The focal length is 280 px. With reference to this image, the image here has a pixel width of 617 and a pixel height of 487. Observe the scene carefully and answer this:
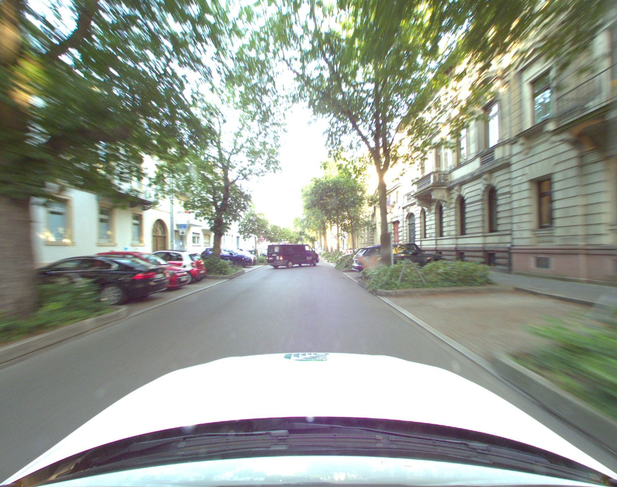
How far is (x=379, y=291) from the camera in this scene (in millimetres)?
8963

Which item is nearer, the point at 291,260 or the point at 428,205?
the point at 428,205

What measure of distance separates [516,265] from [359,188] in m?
10.5

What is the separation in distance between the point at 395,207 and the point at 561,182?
1898 cm

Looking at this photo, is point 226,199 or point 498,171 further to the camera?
point 226,199

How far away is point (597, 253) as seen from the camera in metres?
8.52

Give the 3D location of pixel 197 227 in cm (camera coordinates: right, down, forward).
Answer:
(-1126, -155, 2786)

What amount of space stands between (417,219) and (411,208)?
1272 millimetres

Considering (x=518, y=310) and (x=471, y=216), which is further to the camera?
(x=471, y=216)

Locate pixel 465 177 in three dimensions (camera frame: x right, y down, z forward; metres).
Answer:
(8.30, -3.46, 15.01)

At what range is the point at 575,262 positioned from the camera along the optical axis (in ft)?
29.9

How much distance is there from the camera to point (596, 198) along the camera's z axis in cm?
858

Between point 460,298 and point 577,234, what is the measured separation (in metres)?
4.76

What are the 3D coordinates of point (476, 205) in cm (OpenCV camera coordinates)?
(862, -193, 1457)

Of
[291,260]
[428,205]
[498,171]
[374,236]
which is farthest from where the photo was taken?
[374,236]

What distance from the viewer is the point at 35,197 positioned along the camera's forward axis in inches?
192

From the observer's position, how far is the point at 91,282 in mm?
6228

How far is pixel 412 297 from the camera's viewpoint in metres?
8.41

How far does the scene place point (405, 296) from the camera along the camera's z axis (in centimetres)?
861

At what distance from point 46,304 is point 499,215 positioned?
52.2 ft

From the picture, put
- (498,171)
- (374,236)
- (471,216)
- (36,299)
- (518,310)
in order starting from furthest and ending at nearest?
(374,236) > (471,216) > (498,171) > (518,310) > (36,299)

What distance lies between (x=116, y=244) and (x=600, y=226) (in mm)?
21030

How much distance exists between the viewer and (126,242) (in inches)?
659
